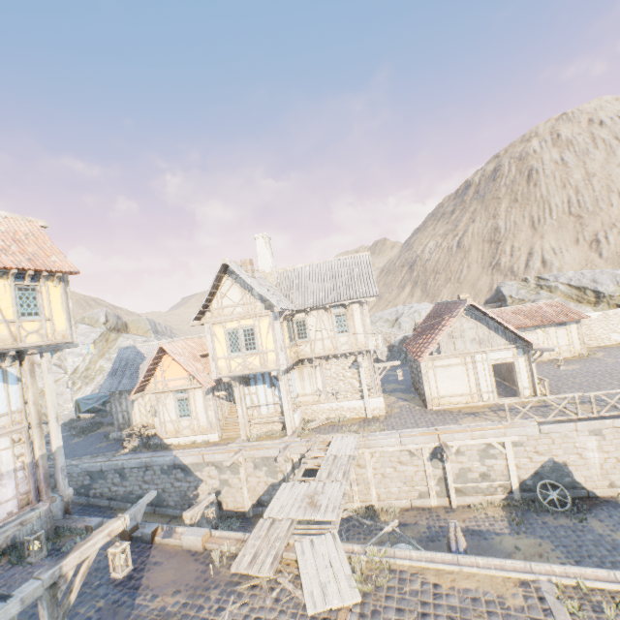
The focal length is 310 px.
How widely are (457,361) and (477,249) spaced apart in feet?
191

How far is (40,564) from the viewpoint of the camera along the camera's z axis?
32.2 feet

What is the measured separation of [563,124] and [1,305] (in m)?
108

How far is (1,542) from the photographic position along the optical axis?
6.46 m

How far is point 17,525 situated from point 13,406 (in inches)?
276

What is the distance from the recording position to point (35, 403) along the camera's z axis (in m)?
12.1

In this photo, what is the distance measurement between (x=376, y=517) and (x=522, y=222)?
223 feet

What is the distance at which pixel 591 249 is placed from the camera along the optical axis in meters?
48.8

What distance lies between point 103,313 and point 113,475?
34268mm

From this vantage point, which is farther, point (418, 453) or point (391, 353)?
point (391, 353)

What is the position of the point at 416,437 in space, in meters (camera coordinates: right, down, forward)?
(5.04, 6.05, 14.73)

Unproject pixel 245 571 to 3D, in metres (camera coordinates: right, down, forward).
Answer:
(-1.63, 6.62, 7.86)

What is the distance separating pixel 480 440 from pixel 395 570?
29.1ft

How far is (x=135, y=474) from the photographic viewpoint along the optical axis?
57.3ft

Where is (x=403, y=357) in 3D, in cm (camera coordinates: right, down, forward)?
(1028, 527, 3409)

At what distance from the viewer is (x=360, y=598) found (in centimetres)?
684

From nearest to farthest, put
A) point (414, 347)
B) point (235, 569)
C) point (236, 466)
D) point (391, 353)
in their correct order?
point (235, 569)
point (236, 466)
point (414, 347)
point (391, 353)

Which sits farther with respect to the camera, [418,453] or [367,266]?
[367,266]

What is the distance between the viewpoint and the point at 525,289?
118 feet

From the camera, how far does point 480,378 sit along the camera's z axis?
17641mm

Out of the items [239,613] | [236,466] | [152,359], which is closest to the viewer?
[239,613]

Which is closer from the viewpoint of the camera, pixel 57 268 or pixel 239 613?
pixel 239 613

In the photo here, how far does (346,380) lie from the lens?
752 inches
